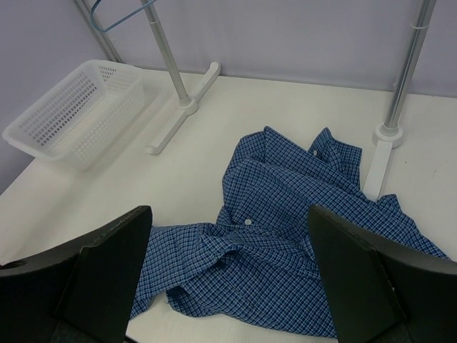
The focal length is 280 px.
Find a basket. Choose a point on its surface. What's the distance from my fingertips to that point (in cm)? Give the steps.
Where the fingertips would meet: at (228, 211), depth ≈ 14.9 cm
Basket: at (73, 123), depth ≈ 86.8 cm
Forward = object depth - fingertip depth = 86.8 - 14.9 = 71.9 cm
Right of the fingertips ≈ -49.1 cm
Down from the fingertips ≈ -18.0 cm
Distance = √(forward² + right² + down²) = √(71.9² + (-49.1)² + (-18.0)²) = 88.9 cm
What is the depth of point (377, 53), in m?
0.649
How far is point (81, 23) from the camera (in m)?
0.883
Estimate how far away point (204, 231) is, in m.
0.406
